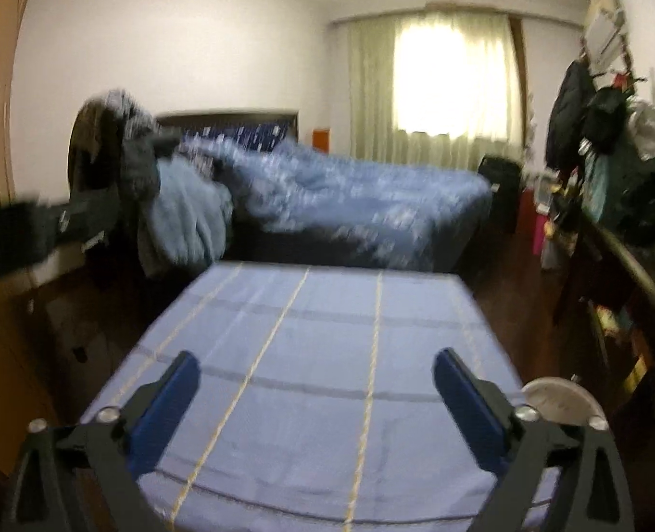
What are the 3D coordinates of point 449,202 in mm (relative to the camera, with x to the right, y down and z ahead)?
(463, -238, 1035)

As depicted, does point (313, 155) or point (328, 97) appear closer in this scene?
point (313, 155)

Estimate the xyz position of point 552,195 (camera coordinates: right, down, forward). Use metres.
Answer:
(1.497, -0.471, 1.502)

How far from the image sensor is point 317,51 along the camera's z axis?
118.14 inches

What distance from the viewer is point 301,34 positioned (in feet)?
8.896

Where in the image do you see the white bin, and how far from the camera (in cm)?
(557,399), 41.2 cm

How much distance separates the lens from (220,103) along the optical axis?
2.246m

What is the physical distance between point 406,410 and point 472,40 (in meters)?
3.535

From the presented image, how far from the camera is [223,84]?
7.213 ft

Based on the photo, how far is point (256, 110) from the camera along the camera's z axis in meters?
2.584

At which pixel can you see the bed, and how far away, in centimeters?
(364, 195), 102.7 centimeters

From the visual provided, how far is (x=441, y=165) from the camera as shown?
2993mm

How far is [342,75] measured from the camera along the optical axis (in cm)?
324.7

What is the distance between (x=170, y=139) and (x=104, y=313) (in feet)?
3.586

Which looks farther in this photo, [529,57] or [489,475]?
[529,57]

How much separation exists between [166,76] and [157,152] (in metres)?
1.653

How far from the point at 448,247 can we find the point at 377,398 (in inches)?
32.57

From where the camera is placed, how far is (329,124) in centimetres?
355.5

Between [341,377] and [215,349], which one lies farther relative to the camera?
[215,349]
